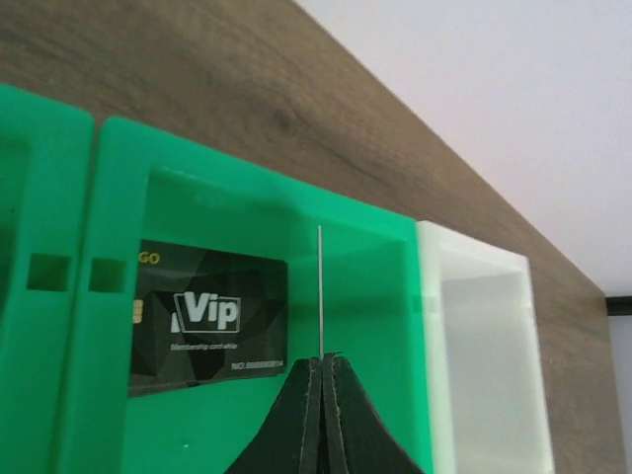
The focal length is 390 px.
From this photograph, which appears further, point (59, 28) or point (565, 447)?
point (565, 447)

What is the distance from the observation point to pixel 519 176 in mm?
410

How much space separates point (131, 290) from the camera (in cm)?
7.9

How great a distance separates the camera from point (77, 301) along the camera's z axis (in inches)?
2.86

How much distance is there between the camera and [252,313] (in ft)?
0.572

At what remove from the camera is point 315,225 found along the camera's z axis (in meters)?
0.134

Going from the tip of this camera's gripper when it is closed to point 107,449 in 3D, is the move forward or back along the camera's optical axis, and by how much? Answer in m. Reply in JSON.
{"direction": "back", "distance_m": 0.024}

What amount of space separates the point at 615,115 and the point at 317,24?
0.252 m

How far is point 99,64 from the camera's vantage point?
0.528 ft

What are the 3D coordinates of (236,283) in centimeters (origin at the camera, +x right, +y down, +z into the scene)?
(-3.7, 1.9, 17.1)

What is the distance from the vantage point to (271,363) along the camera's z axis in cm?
17.8

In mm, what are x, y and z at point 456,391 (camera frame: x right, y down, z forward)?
(90, 99, 252)

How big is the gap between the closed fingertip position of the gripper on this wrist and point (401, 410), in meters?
0.064

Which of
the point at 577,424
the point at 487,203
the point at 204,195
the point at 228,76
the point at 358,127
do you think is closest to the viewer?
the point at 204,195

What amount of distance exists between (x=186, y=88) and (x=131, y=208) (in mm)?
128

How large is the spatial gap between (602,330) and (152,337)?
2.464 ft

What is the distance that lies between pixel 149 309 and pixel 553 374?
1.591 ft

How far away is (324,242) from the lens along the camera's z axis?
15.4 cm

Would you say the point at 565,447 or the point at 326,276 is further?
the point at 565,447

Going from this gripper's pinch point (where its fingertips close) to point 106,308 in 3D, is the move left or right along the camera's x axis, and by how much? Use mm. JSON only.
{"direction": "left", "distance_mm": 43}

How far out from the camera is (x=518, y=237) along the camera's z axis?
0.461m

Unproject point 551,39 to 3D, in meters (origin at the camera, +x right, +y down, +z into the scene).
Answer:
(0.157, -0.136, 0.259)

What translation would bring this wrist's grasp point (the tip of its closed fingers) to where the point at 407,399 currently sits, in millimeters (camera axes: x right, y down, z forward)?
(32, 24, 48)

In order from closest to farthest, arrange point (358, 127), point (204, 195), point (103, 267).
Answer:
point (103, 267), point (204, 195), point (358, 127)

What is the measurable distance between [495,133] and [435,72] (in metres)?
0.096

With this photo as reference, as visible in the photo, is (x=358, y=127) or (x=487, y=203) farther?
(x=487, y=203)

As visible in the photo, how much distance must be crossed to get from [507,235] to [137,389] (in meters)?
0.412
